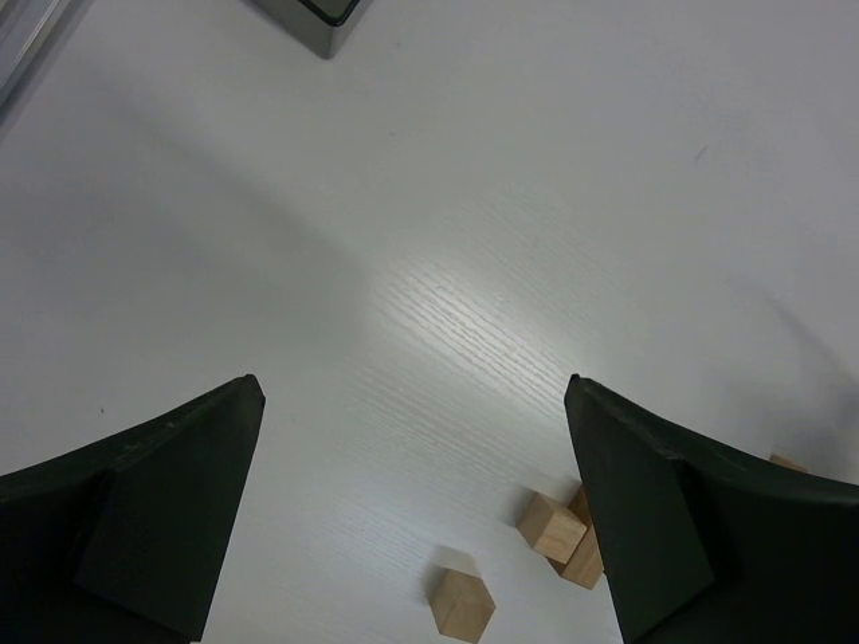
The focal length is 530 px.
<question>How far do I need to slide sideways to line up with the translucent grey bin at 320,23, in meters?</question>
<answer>left by 0.044m</answer>
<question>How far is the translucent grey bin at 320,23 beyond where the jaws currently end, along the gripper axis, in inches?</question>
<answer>7.0in</answer>
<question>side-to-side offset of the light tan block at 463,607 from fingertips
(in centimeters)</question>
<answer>right by 2.6cm</answer>
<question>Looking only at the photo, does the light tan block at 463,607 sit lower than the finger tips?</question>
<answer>yes</answer>
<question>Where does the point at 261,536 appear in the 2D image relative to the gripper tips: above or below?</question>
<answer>below</answer>
